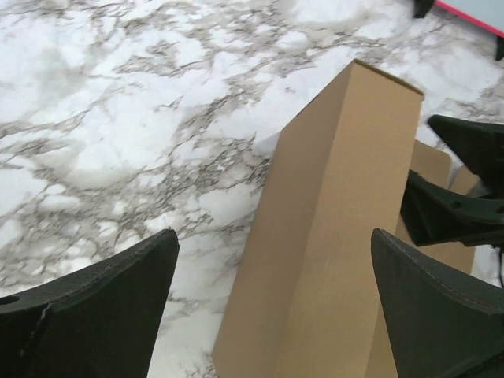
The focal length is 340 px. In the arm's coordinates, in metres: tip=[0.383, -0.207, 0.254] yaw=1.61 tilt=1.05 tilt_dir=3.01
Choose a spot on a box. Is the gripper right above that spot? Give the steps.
Box: pixel (304, 327)
Where the gripper would land: (219, 243)
Gap right in the image ~ 0.033 m
Gap up in the image ~ -0.052 m
Image right, in the arm's axes = (cos(yaw), sin(yaw)) = (cos(1.61), sin(1.61)) = (-0.039, 0.999)
Image up, in the arm's axes = (-sin(yaw), cos(yaw)) = (-0.999, -0.039)
Move = gap right * image right + gap up * image up = 0.033 * (-0.039, 0.999) + (-0.052) * (-0.999, -0.039) = (0.051, 0.035) m
Target = tip + move = (0.383, -0.207) + (0.051, 0.035) = (0.434, -0.172) m
Distance to move = sqrt(0.051**2 + 0.035**2) = 0.062 m
Lined up (within 0.02 m)? 0.062 >= 0.02, so no
